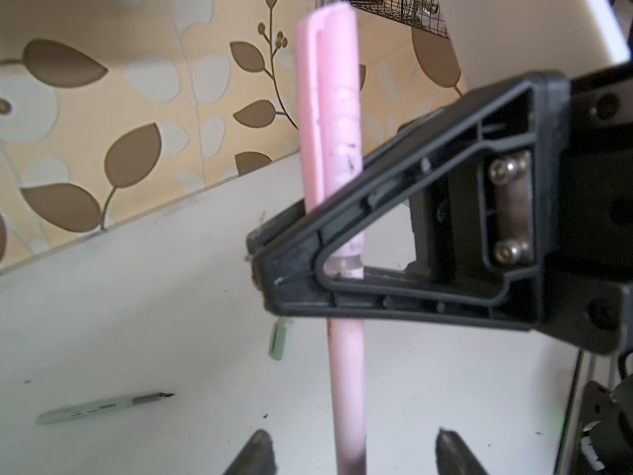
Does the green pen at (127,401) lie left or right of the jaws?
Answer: Left, I think.
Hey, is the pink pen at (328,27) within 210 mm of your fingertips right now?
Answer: Yes.
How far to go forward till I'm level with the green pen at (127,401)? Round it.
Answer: 18 cm ahead.
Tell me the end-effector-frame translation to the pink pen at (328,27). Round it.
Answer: The gripper should go 1 cm left, 10 cm up and 3 cm forward.
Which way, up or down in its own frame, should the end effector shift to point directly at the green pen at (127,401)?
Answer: It's down.
